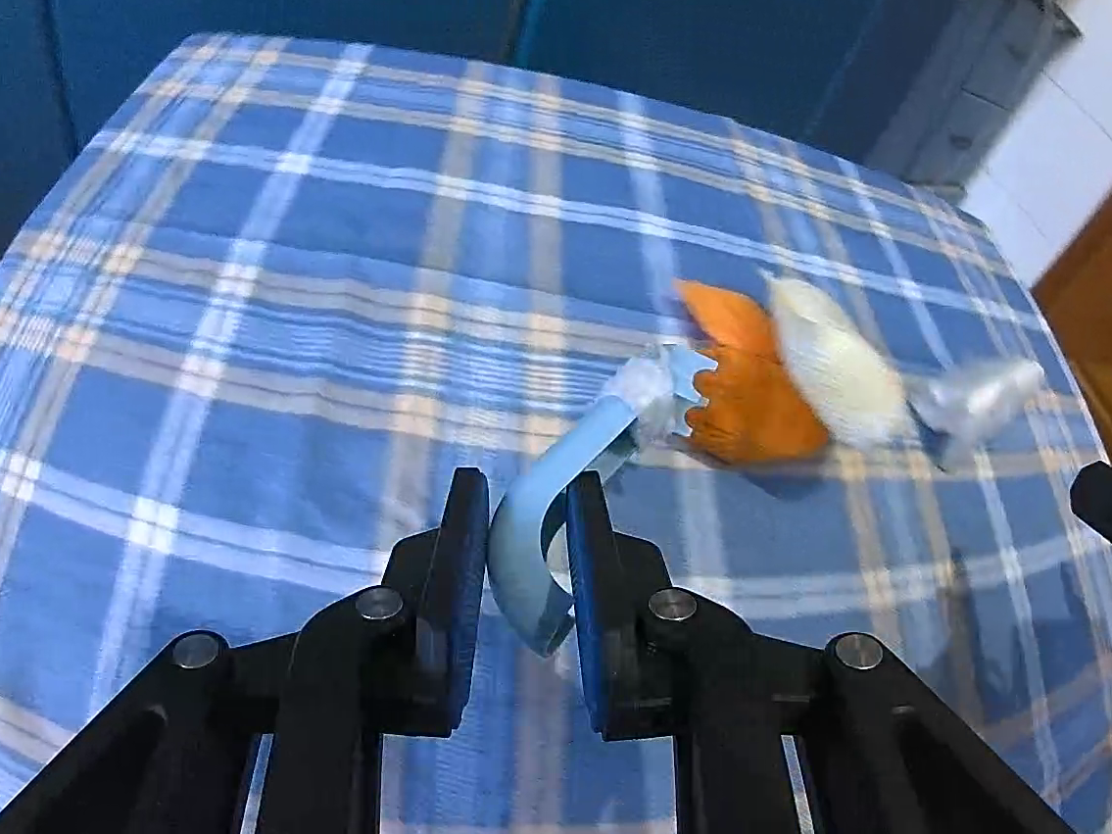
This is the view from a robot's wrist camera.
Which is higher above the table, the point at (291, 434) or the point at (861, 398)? The point at (861, 398) is higher.
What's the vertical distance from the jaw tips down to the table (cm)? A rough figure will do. I'd estimate 3 cm.
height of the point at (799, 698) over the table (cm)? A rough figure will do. Its height is 8 cm.
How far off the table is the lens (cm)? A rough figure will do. The camera is at 15 cm.
